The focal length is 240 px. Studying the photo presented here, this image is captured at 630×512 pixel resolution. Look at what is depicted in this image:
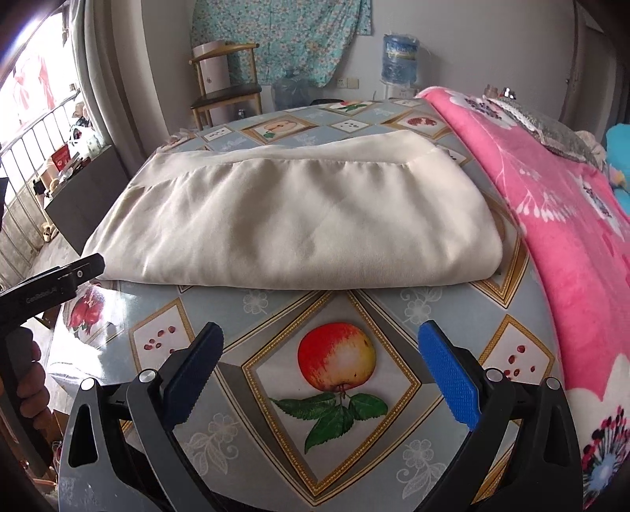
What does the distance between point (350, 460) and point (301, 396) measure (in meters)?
0.058

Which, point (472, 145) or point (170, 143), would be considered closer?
point (472, 145)

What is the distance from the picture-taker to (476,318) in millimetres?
167

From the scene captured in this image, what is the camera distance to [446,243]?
7.13 inches

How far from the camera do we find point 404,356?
16.4 cm

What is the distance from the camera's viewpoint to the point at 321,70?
1.407 metres

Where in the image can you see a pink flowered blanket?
(558,220)

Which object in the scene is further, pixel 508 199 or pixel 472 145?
pixel 472 145

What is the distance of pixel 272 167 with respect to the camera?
9.76 inches

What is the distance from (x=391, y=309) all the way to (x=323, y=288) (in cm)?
5.8

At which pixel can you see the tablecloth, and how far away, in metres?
(393,315), 0.186 metres

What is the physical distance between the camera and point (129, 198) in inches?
10.88

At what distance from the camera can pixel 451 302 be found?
183mm

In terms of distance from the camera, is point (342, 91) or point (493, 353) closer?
point (493, 353)

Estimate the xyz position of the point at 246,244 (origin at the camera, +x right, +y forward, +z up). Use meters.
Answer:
(-0.060, 0.189, 0.011)

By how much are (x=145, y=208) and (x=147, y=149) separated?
1687mm

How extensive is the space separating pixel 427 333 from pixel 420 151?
0.254 meters

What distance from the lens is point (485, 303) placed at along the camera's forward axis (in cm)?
17.2

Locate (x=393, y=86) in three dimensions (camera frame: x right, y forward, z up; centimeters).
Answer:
(50.9, 132.1, 119.9)
